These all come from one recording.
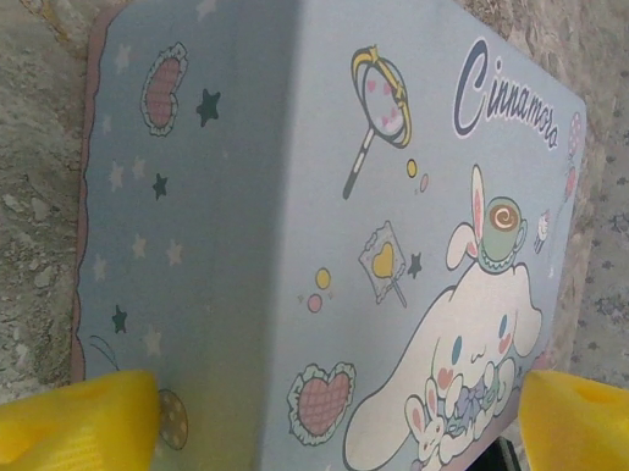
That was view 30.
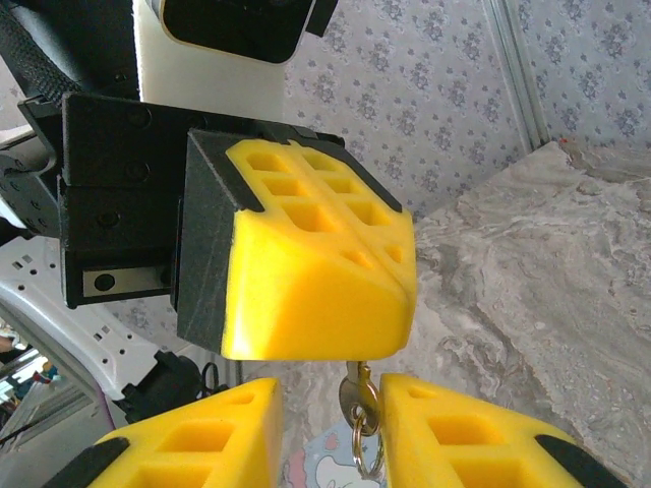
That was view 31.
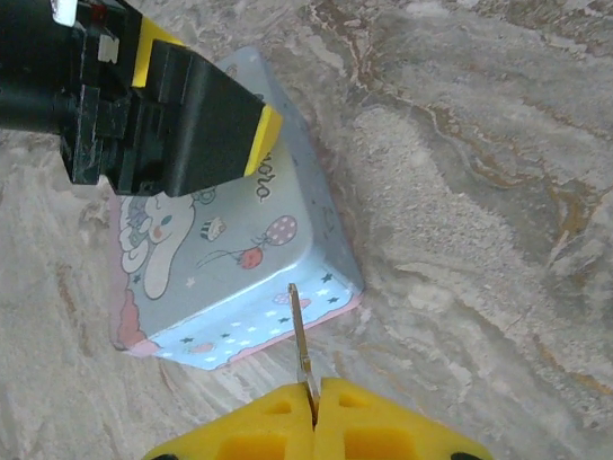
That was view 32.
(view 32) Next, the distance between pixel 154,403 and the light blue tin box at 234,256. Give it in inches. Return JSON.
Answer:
{"value_in": 5.9}
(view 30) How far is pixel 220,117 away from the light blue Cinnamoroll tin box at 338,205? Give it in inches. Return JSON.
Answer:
{"value_in": 1.0}
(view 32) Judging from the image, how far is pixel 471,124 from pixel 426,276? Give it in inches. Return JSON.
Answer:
{"value_in": 4.0}
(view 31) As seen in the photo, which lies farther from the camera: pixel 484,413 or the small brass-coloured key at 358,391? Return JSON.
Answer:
{"value": "small brass-coloured key at 358,391"}
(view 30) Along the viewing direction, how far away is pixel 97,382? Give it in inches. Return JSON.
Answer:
{"value_in": 3.4}
